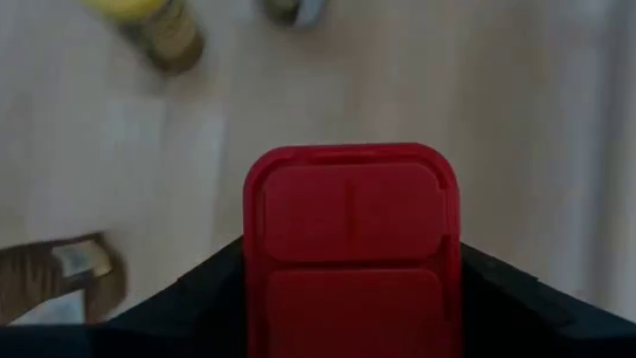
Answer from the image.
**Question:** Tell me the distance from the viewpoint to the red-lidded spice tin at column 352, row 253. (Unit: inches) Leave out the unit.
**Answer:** 3.2

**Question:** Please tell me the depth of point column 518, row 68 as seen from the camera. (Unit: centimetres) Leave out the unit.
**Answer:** 31.5

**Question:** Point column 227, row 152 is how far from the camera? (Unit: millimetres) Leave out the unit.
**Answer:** 280

